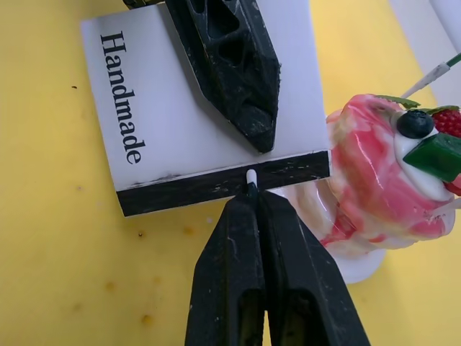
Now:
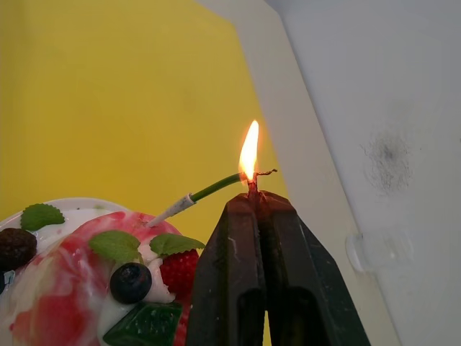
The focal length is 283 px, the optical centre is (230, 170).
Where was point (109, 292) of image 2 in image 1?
[397, 132]
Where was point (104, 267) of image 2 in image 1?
[389, 115]
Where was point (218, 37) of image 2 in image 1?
out of view
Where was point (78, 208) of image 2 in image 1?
hidden
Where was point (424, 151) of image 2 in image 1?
out of view
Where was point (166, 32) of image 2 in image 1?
out of view
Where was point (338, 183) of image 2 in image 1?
out of view
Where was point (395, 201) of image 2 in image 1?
out of view
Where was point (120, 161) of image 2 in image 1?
hidden
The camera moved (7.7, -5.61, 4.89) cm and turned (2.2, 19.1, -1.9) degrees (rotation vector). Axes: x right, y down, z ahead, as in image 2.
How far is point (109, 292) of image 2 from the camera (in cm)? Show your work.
Same point in image 1: (397, 132)
Lens distortion: small
With the camera's turn undone = (397, 132) rotated by (-2.2, -19.1, 1.9) degrees = (288, 150)
Shift in x = 288 - 109 = 179 px
Pixels from centre = 288 - 230 = 58 px
Depth = (focal length * move right - pixels from centre * move ahead) / shift = (283 * 7.7 - 58 * 4.89) / 179 = (2179.1 - 283.62) / 179 = 1895.48 / 179 = 10.6 cm
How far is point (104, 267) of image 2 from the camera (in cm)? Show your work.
Same point in image 1: (389, 115)
Lens distortion: small
With the camera's turn undone = (389, 115) rotated by (-2.2, -19.1, 1.9) degrees = (282, 135)
Shift in x = 282 - 104 = 178 px
Pixels from centre = 282 - 230 = 52 px
Depth = (focal length * move right - pixels from centre * move ahead) / shift = (283 * 7.7 - 52 * 4.89) / 178 = (2179.1 - 254.28) / 178 = 1924.82 / 178 = 10.8 cm
